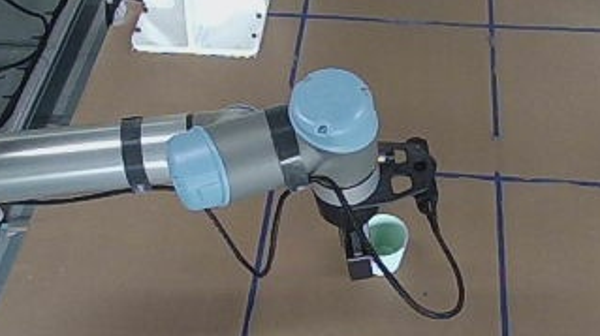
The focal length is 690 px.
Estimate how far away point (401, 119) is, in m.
1.317
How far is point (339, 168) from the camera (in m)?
0.650
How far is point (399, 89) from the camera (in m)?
1.361
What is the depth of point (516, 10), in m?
1.499
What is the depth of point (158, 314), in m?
1.086
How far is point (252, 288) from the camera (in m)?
1.114
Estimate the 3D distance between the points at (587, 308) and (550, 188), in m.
0.234
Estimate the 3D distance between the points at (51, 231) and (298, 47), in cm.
59.1
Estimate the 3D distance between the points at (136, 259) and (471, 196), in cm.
57.8
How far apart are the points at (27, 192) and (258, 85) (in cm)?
68.8
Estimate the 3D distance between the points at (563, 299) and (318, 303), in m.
0.387
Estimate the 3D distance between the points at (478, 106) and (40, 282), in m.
0.834
